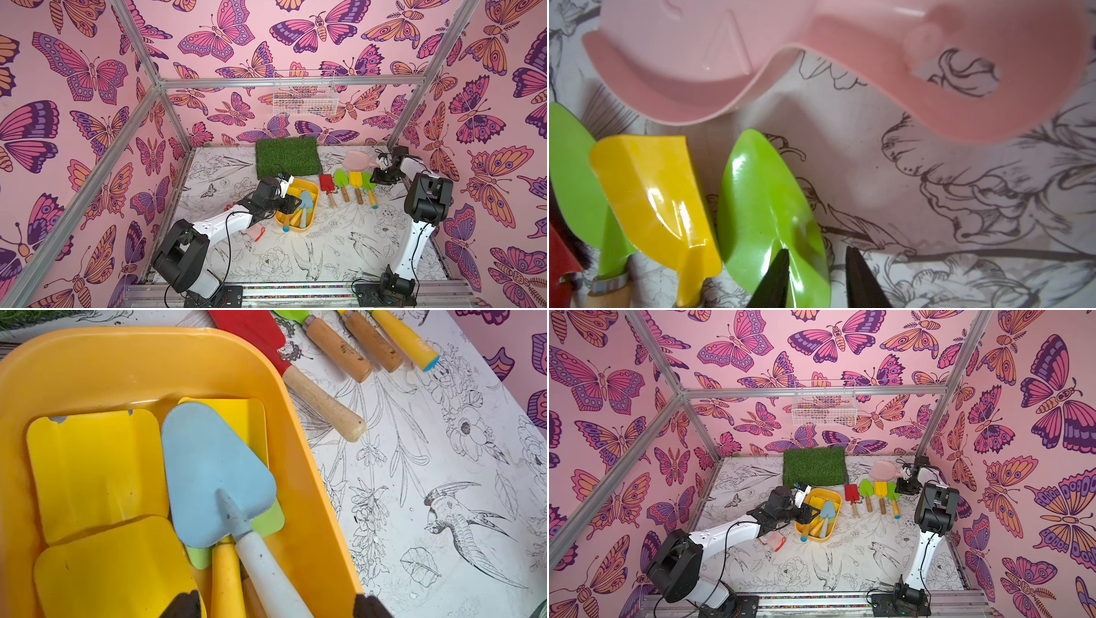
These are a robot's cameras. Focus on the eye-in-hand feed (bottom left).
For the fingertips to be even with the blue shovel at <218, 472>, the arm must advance 116mm.
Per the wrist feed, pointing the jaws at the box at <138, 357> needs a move up.
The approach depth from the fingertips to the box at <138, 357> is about 134mm.
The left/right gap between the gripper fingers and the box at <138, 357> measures 89mm left.
